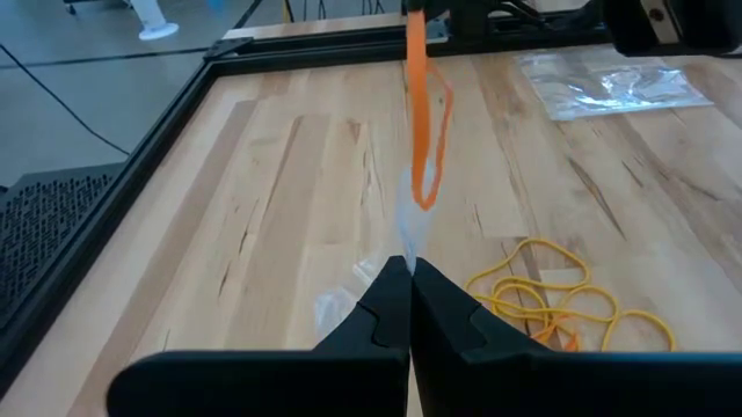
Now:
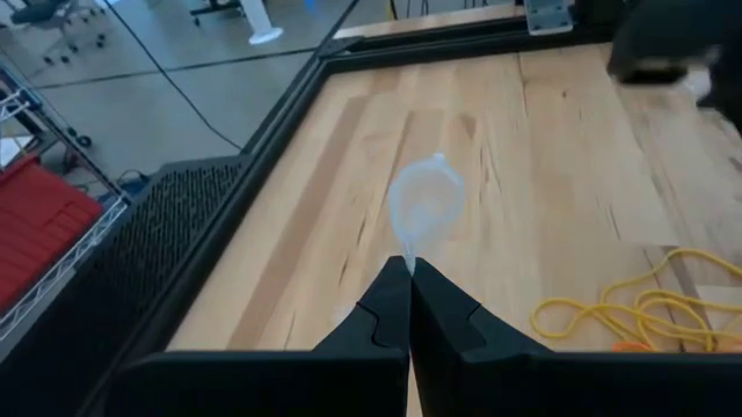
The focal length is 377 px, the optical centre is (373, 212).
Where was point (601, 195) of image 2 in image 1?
[468, 193]
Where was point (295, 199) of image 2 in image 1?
[173, 210]
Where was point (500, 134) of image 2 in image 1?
[382, 139]
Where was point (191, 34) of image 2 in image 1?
[66, 24]
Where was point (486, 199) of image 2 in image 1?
[367, 202]
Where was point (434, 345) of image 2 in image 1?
on the gripper
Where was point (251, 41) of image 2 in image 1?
[141, 36]
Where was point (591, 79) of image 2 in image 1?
[464, 87]
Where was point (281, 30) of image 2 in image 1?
[177, 26]
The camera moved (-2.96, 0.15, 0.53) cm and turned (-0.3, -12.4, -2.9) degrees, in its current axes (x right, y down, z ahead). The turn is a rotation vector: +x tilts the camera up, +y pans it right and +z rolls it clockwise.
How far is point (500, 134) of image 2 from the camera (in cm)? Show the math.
Match in image 1: (382, 139)
Lens distortion: small
With the camera's turn undone = (382, 139) rotated by (0.3, 12.4, 2.9) degrees = (469, 137)
Shift in x = 469 - 500 = -31 px
Pixels from centre = 469 - 373 = 96 px
Depth = (focal length · move right - pixels from centre · move ahead) / shift = (377 · (-2.96) - 96 · 0.53) / (-31) = (-1115.92 - 50.88) / (-31) = -1166.8 / (-31) = 37.6 cm
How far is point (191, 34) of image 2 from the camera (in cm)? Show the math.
Match in image 1: (66, 24)
Lens distortion: small
With the camera's turn undone = (66, 24) rotated by (0.3, 12.4, 2.9) degrees = (191, 35)
Shift in y = 35 - 34 = 1 px, too small to triangulate
Depth ≈ 377.6 cm
